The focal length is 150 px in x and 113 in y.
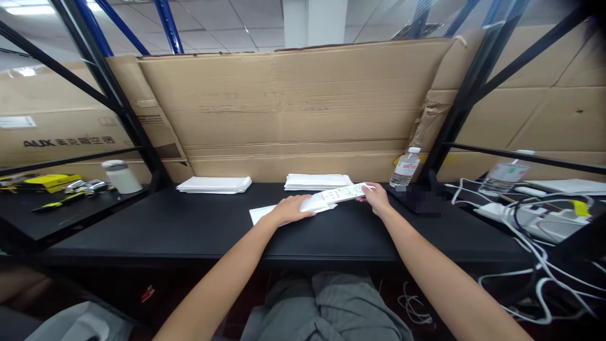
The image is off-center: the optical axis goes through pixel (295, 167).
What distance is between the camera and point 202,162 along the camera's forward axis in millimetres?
632

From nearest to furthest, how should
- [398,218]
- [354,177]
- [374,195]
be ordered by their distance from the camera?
[398,218]
[374,195]
[354,177]

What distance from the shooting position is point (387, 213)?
0.361m

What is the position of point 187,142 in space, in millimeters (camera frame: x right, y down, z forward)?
(-435, -131, 586)

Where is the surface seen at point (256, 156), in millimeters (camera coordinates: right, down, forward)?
(-162, -58, 619)

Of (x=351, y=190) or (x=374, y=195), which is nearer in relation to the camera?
(x=374, y=195)

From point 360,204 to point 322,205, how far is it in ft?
0.402

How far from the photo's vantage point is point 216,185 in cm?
56.7

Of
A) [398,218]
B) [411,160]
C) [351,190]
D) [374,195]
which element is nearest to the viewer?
[398,218]

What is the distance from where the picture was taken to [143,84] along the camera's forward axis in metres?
0.463

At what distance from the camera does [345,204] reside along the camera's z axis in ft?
1.511

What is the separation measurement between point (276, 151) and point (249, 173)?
7.20 inches

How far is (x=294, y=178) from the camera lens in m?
0.576

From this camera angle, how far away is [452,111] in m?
0.487

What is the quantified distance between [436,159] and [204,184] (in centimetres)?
92.2

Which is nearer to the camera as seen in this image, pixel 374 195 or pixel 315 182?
pixel 374 195

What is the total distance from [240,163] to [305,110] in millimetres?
385

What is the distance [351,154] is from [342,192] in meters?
0.229

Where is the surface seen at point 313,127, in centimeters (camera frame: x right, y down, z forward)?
(6.9, -19.9, 55.6)

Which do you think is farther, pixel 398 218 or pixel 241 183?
pixel 241 183

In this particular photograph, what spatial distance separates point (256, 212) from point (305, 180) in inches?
9.12

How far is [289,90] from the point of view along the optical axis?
1.609 ft

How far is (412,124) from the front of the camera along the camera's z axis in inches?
21.47
